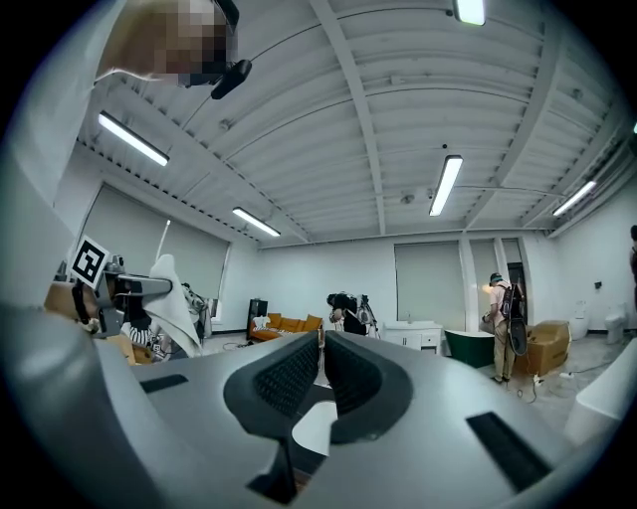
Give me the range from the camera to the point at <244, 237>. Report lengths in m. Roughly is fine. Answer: about 4.3 m
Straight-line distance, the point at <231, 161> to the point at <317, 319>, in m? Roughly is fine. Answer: about 3.5 m
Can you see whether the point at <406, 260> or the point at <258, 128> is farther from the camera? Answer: the point at <406, 260>
